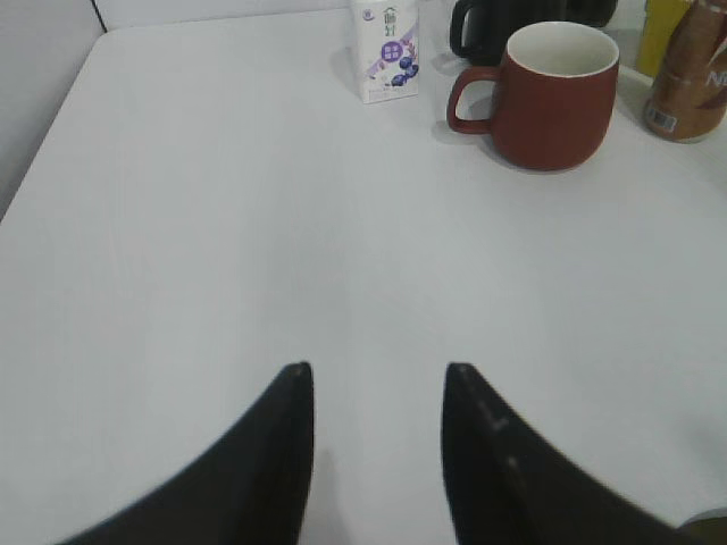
Taking the point at [199, 505] as the reference, how far behind it is the point at [645, 395] in depth?
Answer: ~23.4 centimetres
Taking the point at [637, 438] as the reference, how far behind it is the point at [210, 135] in depth?
Answer: ~20.5 centimetres
Taking the point at [651, 258] as the reference, how far behind it is the point at [404, 109] in depth?
Answer: ~13.6 centimetres
